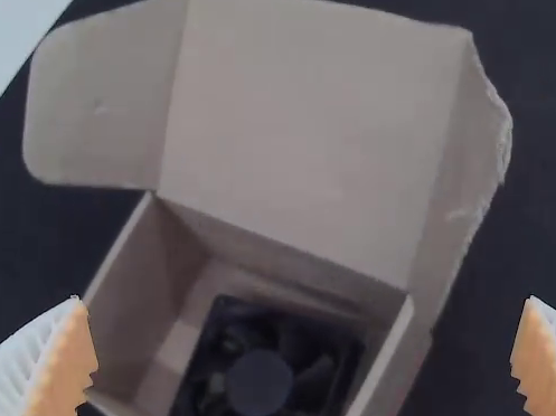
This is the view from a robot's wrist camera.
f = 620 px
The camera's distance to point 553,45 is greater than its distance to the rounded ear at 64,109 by 13.3 cm.
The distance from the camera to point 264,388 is 34.3 cm.
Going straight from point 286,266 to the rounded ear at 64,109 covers 15.8 cm.
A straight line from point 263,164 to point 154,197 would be 8.0 cm long.
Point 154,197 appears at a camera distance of 36.2 cm.
